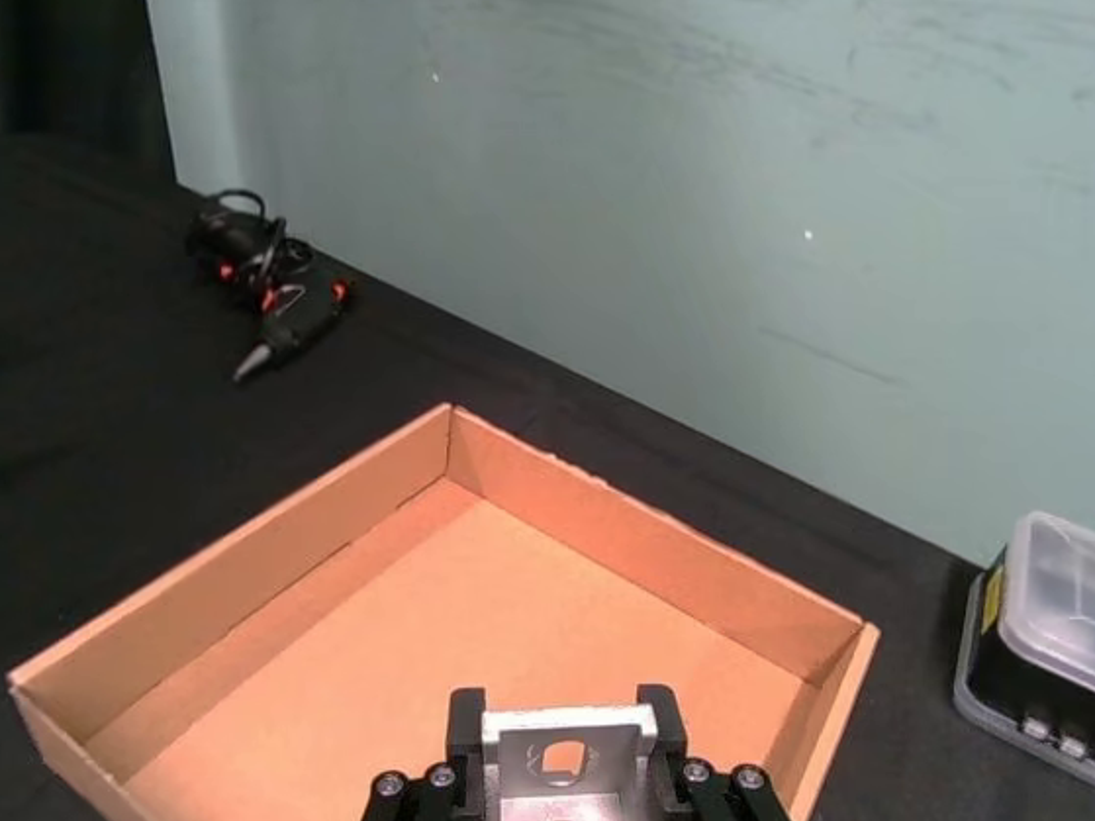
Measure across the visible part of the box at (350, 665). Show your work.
Real span ≈ 25.6 cm
Opposite edges: (28, 725), (795, 584)
Apparent span = √((795 − 28)² + (725 − 584)²) = 780 px
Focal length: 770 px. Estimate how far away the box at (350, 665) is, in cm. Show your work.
Distance = focal length × real span ÷ apparent span = 770 × 25.6 ÷ 780 = 25.3 cm
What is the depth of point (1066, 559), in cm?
30.4
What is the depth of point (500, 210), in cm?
78.7
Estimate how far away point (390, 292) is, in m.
0.52
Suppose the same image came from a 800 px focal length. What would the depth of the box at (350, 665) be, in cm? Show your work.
Distance = focal length × real span ÷ apparent span = 800 × 25.6 ÷ 780 = 26.3 cm
